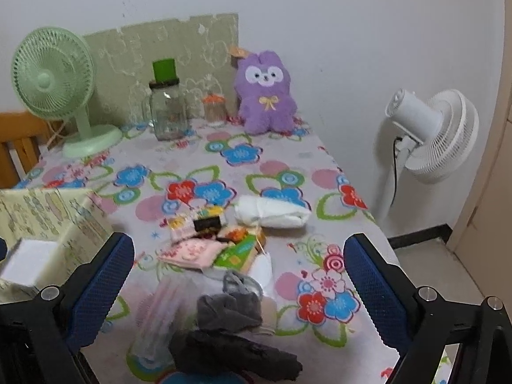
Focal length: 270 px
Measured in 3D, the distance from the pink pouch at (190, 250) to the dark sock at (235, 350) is 14.1 centimeters.
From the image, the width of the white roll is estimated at 3.3 centimeters.
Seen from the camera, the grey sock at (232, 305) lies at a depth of 20.1 centimeters.
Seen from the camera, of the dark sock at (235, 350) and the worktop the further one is the worktop.
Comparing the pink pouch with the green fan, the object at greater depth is the green fan.
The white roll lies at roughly 30.1 centimeters from the camera.
